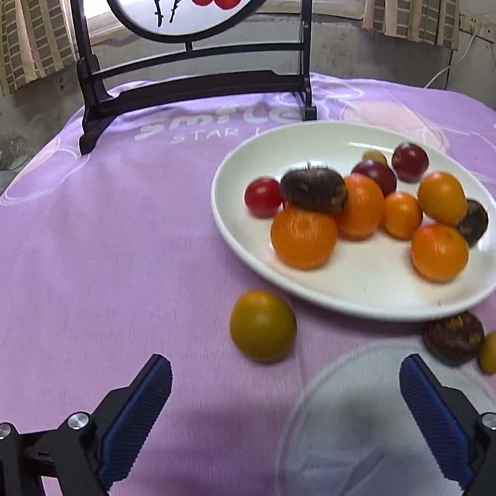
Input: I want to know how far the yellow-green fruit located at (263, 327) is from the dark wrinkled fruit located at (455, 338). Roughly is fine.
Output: roughly 5in
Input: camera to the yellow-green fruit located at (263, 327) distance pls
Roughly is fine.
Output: roughly 6in
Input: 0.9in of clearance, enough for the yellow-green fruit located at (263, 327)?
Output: nope
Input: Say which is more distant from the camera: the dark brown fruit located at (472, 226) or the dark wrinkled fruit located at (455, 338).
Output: the dark brown fruit
